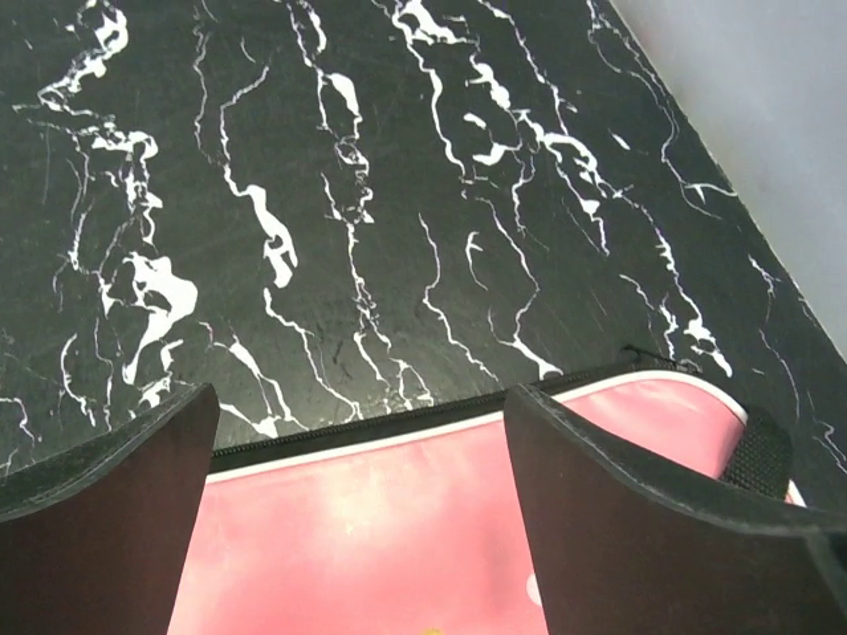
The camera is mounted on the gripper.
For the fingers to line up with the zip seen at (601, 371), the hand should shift 9.6cm right.
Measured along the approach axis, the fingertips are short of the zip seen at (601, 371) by 5.3cm.
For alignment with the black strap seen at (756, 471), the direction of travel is right.
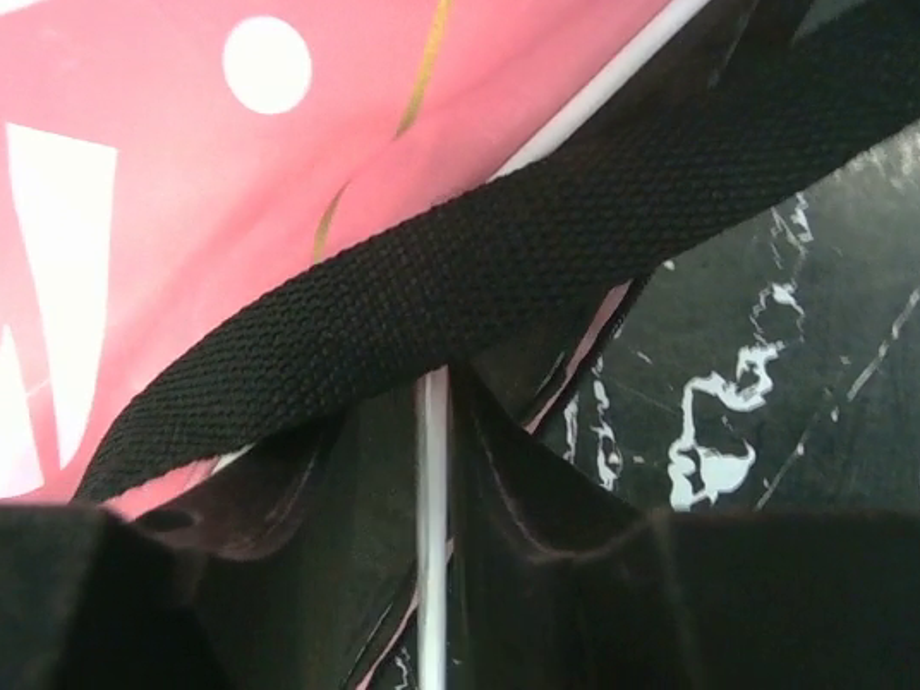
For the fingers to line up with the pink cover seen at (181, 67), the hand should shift 4.9cm left.
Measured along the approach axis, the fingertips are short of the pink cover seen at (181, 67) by 6.1cm.
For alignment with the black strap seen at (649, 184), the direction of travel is right.
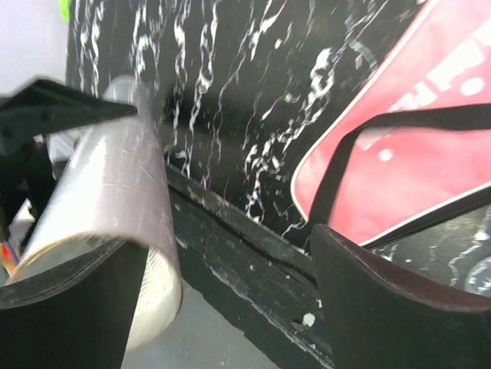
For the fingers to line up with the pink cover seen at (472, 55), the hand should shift 17.4cm right.
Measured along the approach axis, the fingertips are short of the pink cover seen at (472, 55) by 14.5cm.
